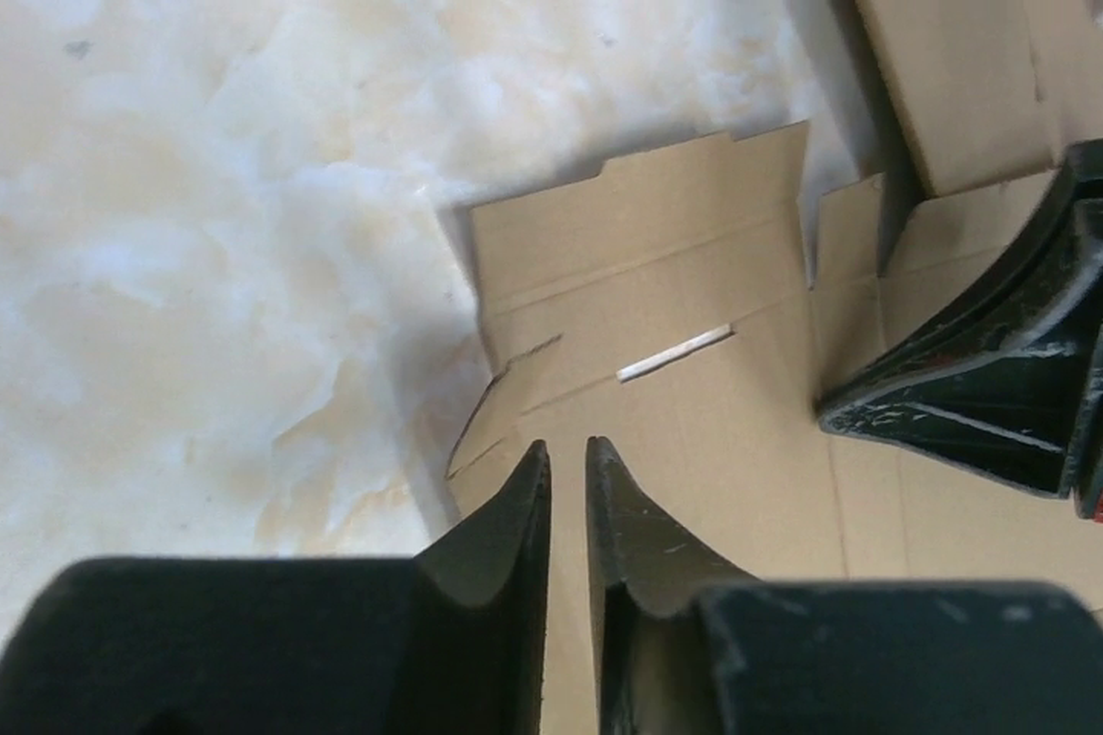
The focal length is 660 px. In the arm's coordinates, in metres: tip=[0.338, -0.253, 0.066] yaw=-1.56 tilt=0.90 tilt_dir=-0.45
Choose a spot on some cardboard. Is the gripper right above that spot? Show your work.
Cardboard: pixel (1013, 83)
Where the gripper would land: (488, 420)
Error right in the image: about 0.195 m
Error up in the image: about 0.116 m
Image right, in the arm's axes = (cos(yaw), sin(yaw)) = (cos(-1.56), sin(-1.56)) = (0.011, -1.000)
Image up, in the arm's axes = (-sin(yaw), cos(yaw)) = (1.000, 0.011)
Move = error right * image right + error up * image up = 0.195 * (0.011, -1.000) + 0.116 * (1.000, 0.011) = (0.118, -0.194) m
Target = tip + move = (0.338, -0.253) + (0.118, -0.194) = (0.456, -0.447) m
Distance to move = sqrt(0.118^2 + (-0.194)^2) = 0.227 m
Lined up (within 0.02 m)? 0.227 >= 0.02, so no
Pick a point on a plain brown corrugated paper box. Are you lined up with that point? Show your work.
Plain brown corrugated paper box: pixel (644, 256)
Where the gripper would land: (488, 420)
Error right in the image: about 0.054 m
Error up in the image: about 0.049 m
Image right, in the arm's axes = (cos(yaw), sin(yaw)) = (cos(-1.56), sin(-1.56)) = (0.011, -1.000)
Image up, in the arm's axes = (-sin(yaw), cos(yaw)) = (1.000, 0.011)
Move = error right * image right + error up * image up = 0.054 * (0.011, -1.000) + 0.049 * (1.000, 0.011) = (0.050, -0.053) m
Target = tip + move = (0.338, -0.253) + (0.050, -0.053) = (0.388, -0.306) m
Distance to move = sqrt(0.050^2 + (-0.053)^2) = 0.073 m
Lined up (within 0.02 m)? 0.073 >= 0.02, so no
